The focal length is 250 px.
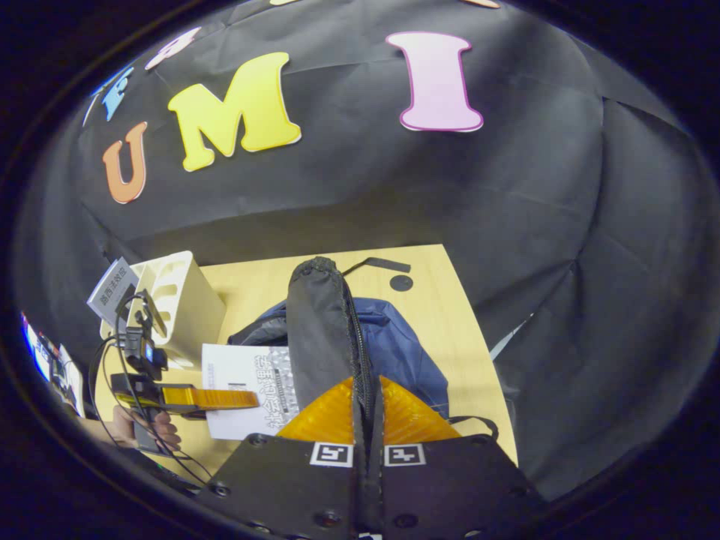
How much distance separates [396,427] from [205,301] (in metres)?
0.563

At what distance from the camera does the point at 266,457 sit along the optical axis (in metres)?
0.052

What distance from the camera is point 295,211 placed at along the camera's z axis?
0.585 metres

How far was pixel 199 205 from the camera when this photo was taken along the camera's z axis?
22.71 inches

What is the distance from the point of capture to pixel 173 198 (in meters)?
0.557

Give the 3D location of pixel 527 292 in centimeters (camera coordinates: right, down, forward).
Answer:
(54.3, 6.9, 66.6)

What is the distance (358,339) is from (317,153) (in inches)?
19.11

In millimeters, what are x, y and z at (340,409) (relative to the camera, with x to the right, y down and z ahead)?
(-9, 70, 95)

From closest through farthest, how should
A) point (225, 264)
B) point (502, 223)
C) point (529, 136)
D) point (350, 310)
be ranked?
point (350, 310), point (529, 136), point (502, 223), point (225, 264)

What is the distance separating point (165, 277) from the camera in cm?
43.9

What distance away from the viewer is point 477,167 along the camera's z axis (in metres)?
0.465

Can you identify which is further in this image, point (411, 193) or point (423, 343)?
point (411, 193)

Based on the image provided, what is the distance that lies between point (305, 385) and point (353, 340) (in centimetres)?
5.8

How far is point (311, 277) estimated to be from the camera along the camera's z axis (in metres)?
0.207

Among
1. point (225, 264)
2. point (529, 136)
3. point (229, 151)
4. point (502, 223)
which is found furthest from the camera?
point (225, 264)

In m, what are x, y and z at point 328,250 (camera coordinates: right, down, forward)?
(-0.091, -0.065, 0.711)

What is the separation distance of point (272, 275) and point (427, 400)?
545 mm

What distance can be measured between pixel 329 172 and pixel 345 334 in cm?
46.6

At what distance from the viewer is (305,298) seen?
0.197 meters

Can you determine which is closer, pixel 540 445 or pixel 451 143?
pixel 451 143

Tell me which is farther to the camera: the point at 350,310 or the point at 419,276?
the point at 419,276

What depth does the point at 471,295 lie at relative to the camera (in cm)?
75.4

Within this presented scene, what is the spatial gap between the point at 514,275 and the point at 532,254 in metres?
0.100
